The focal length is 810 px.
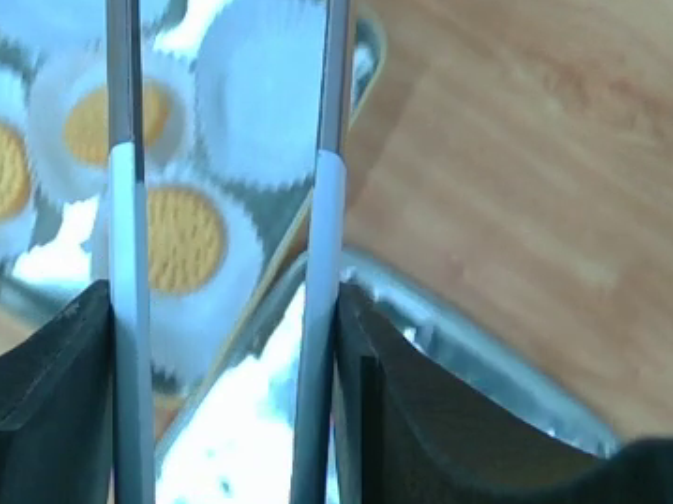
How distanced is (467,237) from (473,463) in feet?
1.05

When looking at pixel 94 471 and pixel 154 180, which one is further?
pixel 154 180

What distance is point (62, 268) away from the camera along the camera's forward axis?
1.219 ft

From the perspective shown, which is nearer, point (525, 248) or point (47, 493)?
point (47, 493)

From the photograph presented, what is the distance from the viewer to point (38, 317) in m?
0.38

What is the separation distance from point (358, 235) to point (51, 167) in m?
0.15

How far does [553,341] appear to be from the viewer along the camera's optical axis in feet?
1.29

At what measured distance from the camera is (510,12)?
0.38 m

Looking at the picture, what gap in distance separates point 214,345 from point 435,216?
0.12 meters

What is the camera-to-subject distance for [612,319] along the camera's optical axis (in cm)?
39.3

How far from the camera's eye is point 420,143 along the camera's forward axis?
38.2 centimetres

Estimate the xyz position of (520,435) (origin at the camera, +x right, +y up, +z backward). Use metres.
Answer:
(0.018, -0.018, -0.082)

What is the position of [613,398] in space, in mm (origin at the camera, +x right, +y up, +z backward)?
(129, -68, -396)

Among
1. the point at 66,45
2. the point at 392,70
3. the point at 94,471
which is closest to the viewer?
the point at 94,471

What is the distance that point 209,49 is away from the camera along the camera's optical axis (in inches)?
14.02

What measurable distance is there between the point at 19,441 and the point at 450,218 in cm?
32.3

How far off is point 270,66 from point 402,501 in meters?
0.31

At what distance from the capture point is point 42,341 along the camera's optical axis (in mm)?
107

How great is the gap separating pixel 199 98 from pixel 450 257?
0.455 ft

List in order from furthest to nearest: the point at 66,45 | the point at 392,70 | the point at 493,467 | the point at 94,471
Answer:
the point at 392,70 → the point at 66,45 → the point at 94,471 → the point at 493,467

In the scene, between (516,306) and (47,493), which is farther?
(516,306)

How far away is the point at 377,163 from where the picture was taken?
38.2 centimetres

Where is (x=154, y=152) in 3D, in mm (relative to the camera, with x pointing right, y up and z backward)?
(-83, 45, -360)
